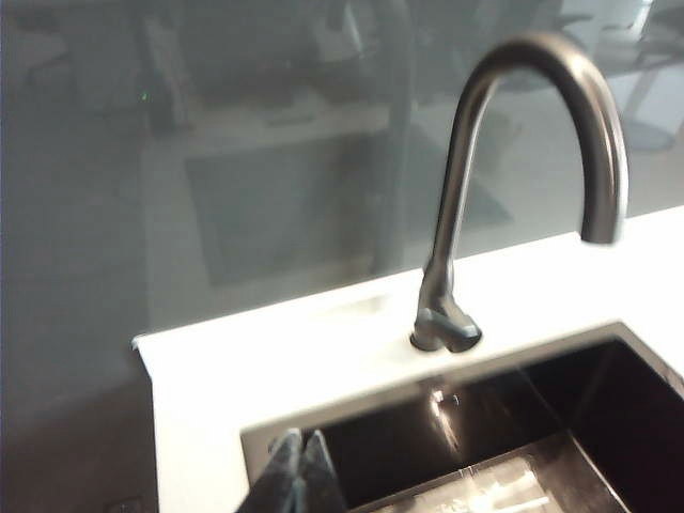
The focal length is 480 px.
Find the real distance, not the image one, between the point at x=155, y=265 and the point at x=51, y=81. Tell me briefly.

The estimated distance from the point at x=51, y=81 to the point at x=155, y=265 is 19.6 cm.

Find the real distance, not the image one, between the point at x=249, y=345 and the point at x=599, y=238. Tell me briefly.

The estimated distance from the point at x=599, y=238 to the point at x=249, y=345 is 44.5 cm.

Find the real distance, not the image one, between the point at x=288, y=462 and the point at x=217, y=17. Tell me briefly.

The estimated distance from the point at x=217, y=17 to the point at x=288, y=462 is 38.4 cm.

How far away from the viewer does the point at x=599, y=238 sit? Tell me briefly.

The camera is separated from the point at x=599, y=238 by 25.8 cm.

what depth is the point at x=249, y=345 at
Tell me briefly.

The z-distance from the camera to the point at x=249, y=345 is 60.1 cm.

Need depth of the point at x=247, y=106 from the camera. Tell me briefly.

Looking through the camera, the point at x=247, y=106 is about 43.4 cm away.

What distance separates the point at x=155, y=265 from the camera? Tell me briefly.

The camera sees the point at x=155, y=265 at a depth of 50.3 cm.

